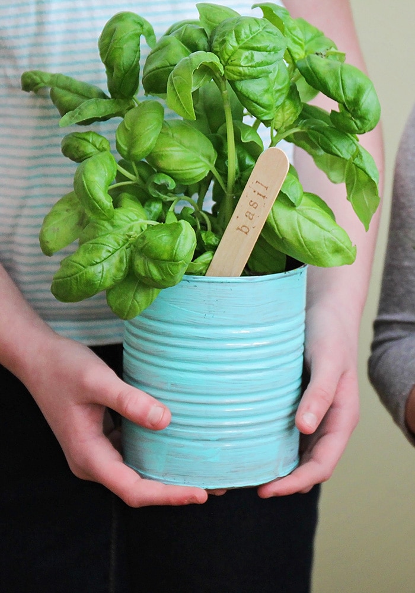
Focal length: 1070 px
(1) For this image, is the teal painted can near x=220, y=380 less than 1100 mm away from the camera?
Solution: yes
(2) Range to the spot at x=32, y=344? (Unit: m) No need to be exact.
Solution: 0.64 m, roughly.
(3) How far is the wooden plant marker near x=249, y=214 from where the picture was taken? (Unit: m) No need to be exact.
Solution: 0.57 m from the camera.
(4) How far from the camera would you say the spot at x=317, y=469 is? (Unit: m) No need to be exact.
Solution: 0.63 m from the camera.
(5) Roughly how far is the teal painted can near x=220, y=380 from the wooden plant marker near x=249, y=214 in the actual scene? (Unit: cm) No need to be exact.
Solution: It comes to 9 cm.
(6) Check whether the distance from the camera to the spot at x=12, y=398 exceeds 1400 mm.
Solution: no
